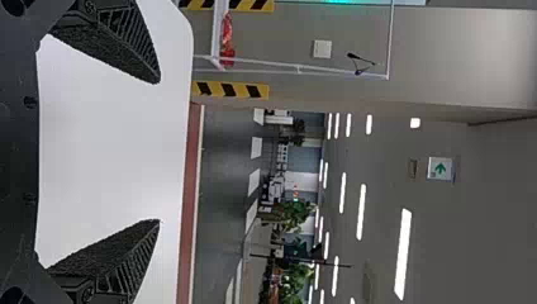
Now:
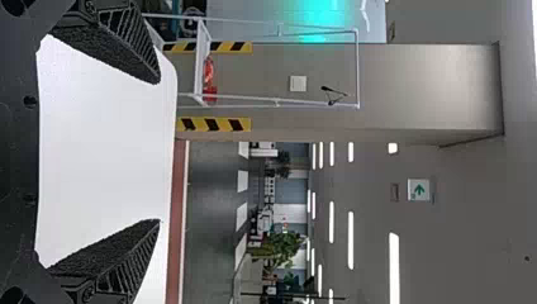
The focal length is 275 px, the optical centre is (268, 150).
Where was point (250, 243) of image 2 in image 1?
[260, 208]
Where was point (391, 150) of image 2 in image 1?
[414, 124]
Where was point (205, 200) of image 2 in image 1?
[219, 165]
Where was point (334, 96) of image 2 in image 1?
[362, 65]
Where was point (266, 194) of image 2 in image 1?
[279, 161]
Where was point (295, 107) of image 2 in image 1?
[318, 74]
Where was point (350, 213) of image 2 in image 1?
[362, 186]
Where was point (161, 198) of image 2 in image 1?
[173, 178]
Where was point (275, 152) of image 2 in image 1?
[290, 120]
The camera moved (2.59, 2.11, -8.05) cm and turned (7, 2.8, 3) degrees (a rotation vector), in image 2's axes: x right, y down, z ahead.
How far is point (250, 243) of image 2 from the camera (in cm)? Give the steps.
In image 1: (260, 208)
Lens distortion: small
Corrected for the turn = (260, 208) rotated by (-7, -2.8, -3) degrees = (250, 245)
Parallax in y = 245 - 243 = 2 px, too small to triangulate
Depth by eye: about 872.2 cm
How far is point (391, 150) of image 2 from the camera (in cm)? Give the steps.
In image 1: (414, 124)
Lens distortion: small
Corrected for the turn = (414, 124) rotated by (-7, -2.8, -3) degrees = (396, 151)
Parallax in x = 396 - 391 = 5 px, too small to triangulate
Depth by eye: about 398.7 cm
